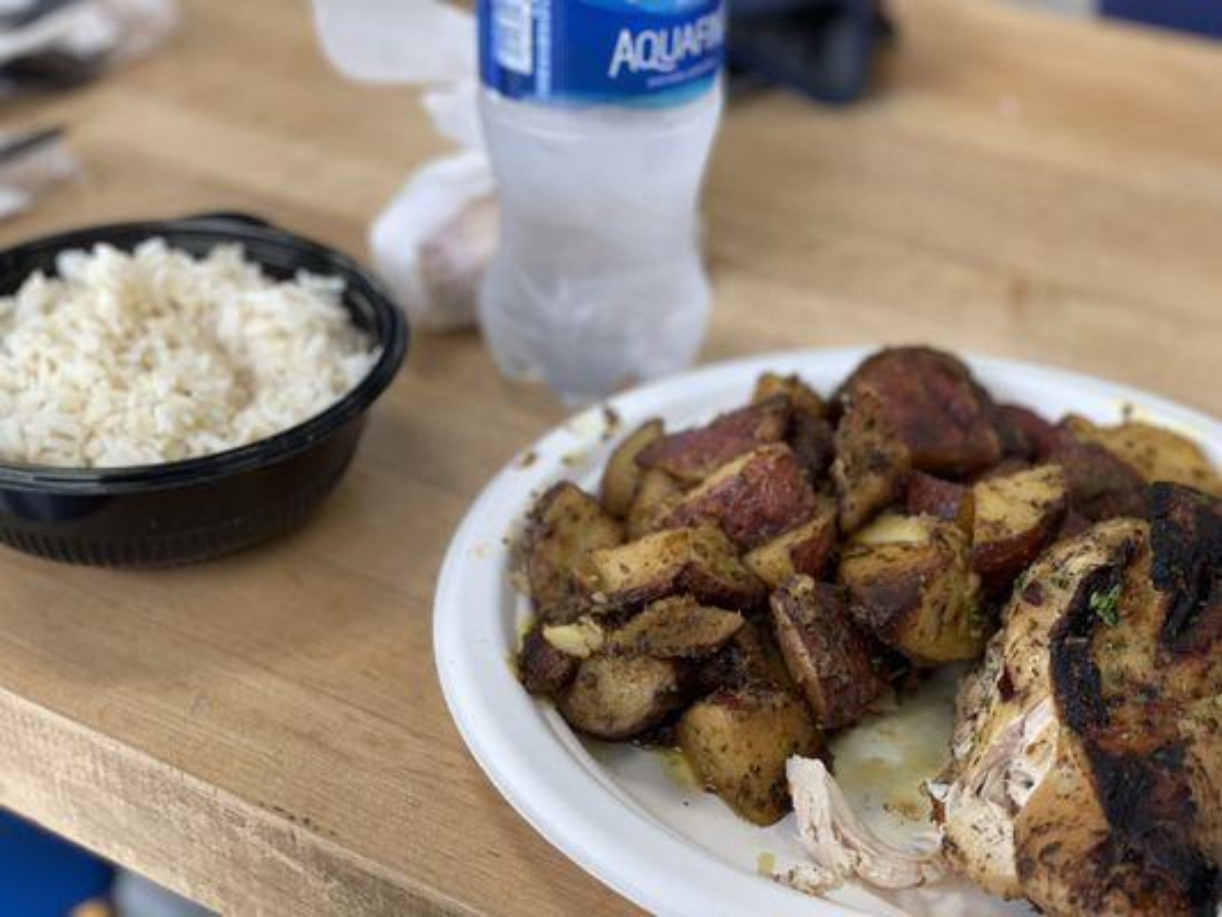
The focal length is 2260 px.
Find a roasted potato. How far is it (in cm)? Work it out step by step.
Pixel: (672, 569)
Opposite edges: (588, 569), (762, 583)
Apparent size = sqrt((762 - 588)^2 + (583 - 569)^2) = 175 px
Actual size ≈ 4.2 cm
Distance from the camera = focal length * actual size / apparent size = 2260 * 4.2 / 175 = 54.2 cm
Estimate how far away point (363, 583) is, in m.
0.61
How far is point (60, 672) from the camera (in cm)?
57.9
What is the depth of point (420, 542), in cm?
63.1
